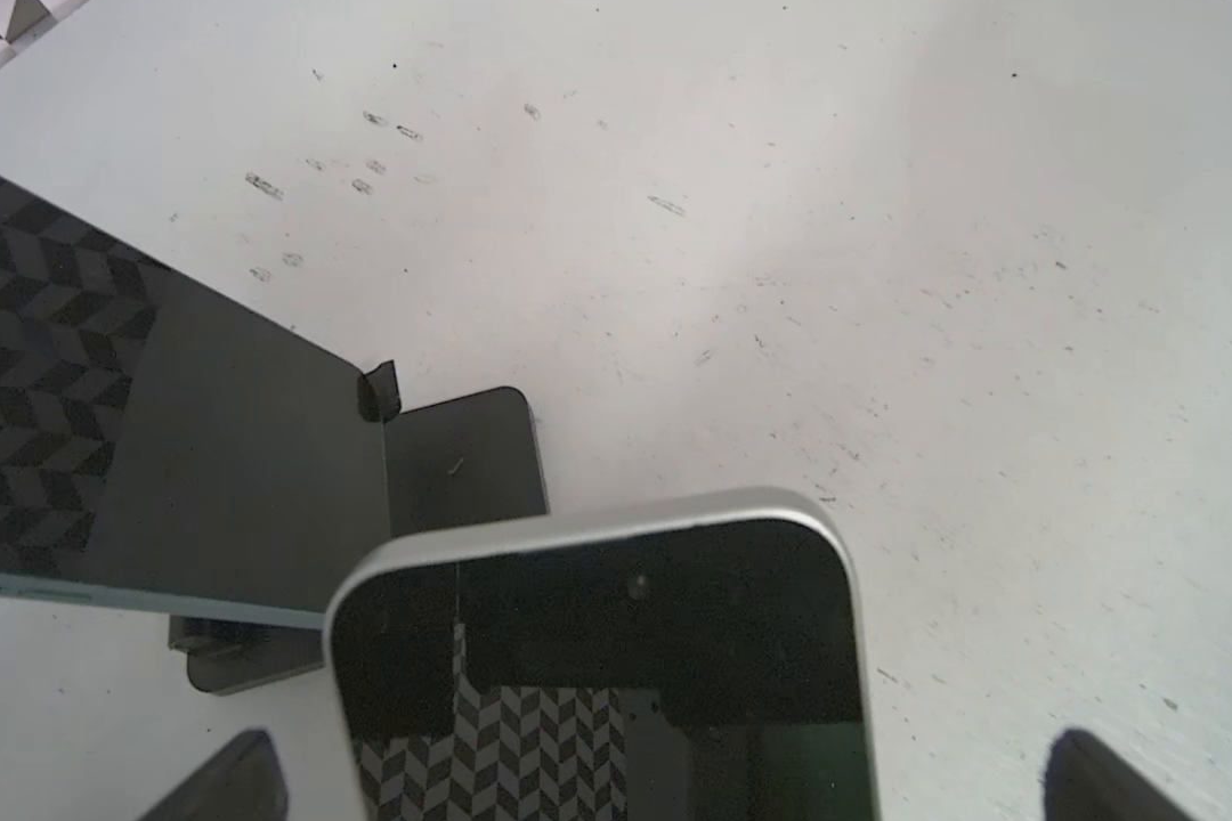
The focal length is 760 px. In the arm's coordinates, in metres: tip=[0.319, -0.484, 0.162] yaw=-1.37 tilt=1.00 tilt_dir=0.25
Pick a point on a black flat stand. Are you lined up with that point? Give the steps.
Black flat stand: at (469, 461)
Where the gripper would land if lowered vertically: (648, 777)
Error right in the picture ≈ -0.065 m
Error up in the picture ≈ 0.090 m
Picture right, in the arm's axes = (cos(yaw), sin(yaw)) = (cos(-1.37), sin(-1.37)) = (0.199, -0.980)
Picture up, in the arm's axes = (-sin(yaw), cos(yaw)) = (0.980, 0.199)
Move = error right × picture right + error up × picture up = -0.065 × (0.199, -0.980) + 0.090 × (0.980, 0.199) = (0.075, 0.082) m
Goal = tip + move = (0.319, -0.484) + (0.075, 0.082) = (0.394, -0.402) m
Length of the move = √(0.075² + 0.082²) = 0.111 m
Lined up (within 0.02 m)? 0.111 ≥ 0.02, so no
